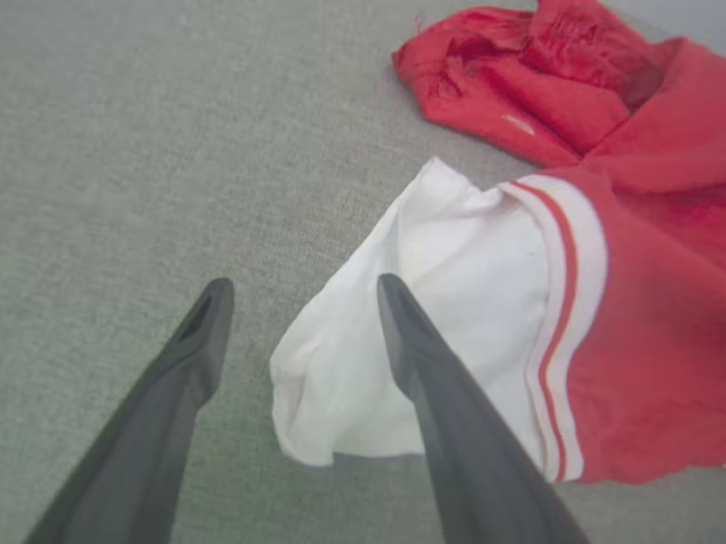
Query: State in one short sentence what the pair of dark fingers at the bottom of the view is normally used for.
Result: They are used for grasping and holding objects.
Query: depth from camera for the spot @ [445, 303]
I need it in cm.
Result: 12.9 centimetres
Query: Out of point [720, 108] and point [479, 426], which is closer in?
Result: Point [479, 426]
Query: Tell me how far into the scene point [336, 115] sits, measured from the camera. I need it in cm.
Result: 18.0 centimetres
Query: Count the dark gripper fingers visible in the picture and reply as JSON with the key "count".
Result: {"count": 2}
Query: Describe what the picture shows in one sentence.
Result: A crumpled red and white piece of fabric with a striped band lies on a grey surface, with two dark gripper fingers reaching in from the bottom.
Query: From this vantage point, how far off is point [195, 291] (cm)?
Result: 13.6 centimetres
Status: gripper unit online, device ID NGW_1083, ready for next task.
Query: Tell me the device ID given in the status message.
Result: NGW_1083
